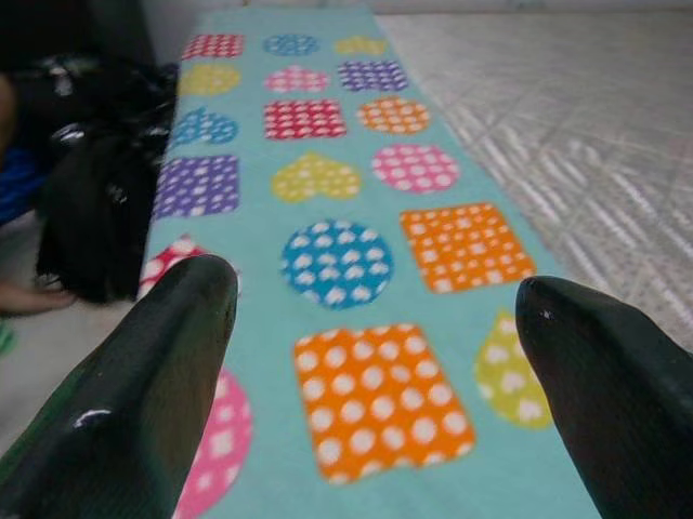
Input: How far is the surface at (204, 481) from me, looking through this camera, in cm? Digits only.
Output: 33.6
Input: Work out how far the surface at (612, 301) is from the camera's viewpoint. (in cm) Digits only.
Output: 8.0
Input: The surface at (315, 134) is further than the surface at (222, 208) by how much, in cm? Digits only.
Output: 14.3
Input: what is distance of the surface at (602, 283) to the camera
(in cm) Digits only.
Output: 51.2
